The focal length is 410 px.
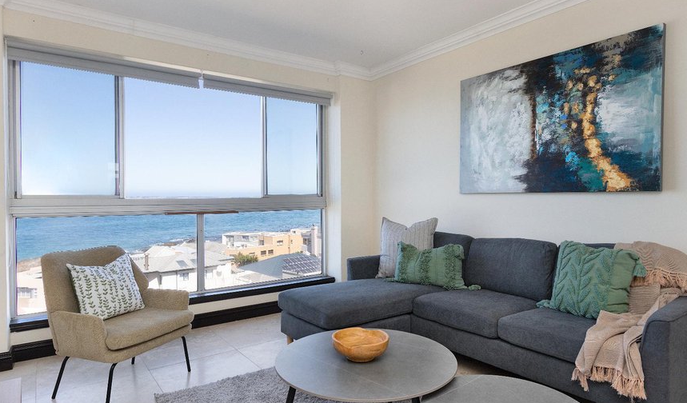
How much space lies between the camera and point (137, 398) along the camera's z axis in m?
2.47

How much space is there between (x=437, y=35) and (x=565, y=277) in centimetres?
242

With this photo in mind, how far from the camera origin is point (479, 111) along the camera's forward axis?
12.0ft

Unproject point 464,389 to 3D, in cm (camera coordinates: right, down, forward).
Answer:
(51, 80, 174)

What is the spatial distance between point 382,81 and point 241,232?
2319 millimetres

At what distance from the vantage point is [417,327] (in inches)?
122

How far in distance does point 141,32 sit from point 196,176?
1.32 meters

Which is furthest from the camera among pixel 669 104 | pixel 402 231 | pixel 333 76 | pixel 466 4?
pixel 333 76

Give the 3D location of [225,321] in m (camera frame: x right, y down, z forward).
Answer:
(-1.14, 1.16, 3.99)

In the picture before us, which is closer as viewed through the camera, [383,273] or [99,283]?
[99,283]

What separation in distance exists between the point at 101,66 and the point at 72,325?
6.96 ft

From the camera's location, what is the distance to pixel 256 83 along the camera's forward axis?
4233 mm

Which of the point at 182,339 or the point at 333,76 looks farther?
the point at 333,76

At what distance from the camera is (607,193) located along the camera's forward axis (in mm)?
2846

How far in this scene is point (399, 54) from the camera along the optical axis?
4.34 metres

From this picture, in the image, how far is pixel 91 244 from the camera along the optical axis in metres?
3.47

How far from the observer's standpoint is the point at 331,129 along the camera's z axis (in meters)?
4.78

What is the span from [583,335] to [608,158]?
1.31 metres

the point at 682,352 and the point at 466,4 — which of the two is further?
the point at 466,4

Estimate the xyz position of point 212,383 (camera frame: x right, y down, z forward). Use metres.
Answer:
(-0.84, 1.17, 2.64)

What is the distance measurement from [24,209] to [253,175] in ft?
6.33

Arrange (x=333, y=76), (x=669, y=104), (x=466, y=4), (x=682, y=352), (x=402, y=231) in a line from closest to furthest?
1. (x=682, y=352)
2. (x=669, y=104)
3. (x=466, y=4)
4. (x=402, y=231)
5. (x=333, y=76)

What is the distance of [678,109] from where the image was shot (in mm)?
2551
